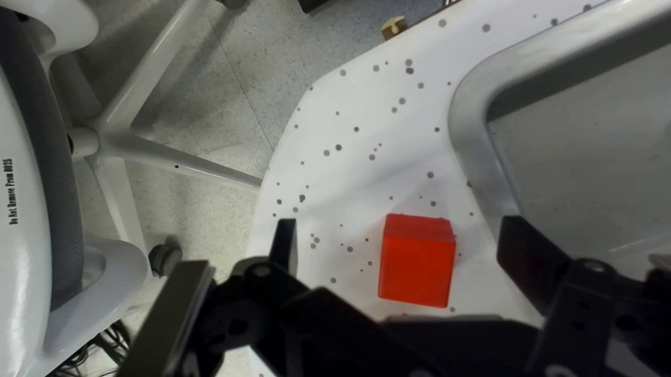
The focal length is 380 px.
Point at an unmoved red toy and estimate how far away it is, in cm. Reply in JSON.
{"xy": [416, 269], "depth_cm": 15.1}
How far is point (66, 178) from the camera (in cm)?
40.0
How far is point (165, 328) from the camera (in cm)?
9.0
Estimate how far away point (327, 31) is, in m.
0.69
